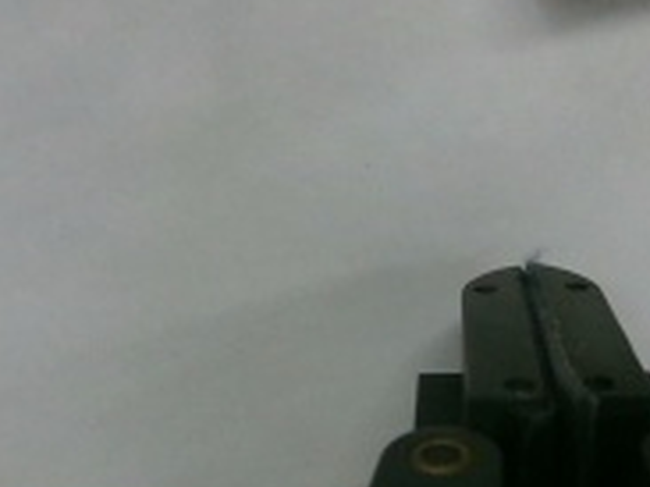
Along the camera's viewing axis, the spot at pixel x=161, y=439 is 11.2 cm out.
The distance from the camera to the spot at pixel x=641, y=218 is 10.9 cm.
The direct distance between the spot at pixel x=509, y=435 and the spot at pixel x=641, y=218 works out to 5.4 cm.
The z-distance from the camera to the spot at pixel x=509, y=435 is 7.0 cm.
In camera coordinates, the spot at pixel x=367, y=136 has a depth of 11.5 cm.
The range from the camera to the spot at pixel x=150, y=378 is 11.3 cm.
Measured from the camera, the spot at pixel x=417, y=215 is 11.3 cm away.
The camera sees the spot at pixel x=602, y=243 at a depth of 10.9 cm.
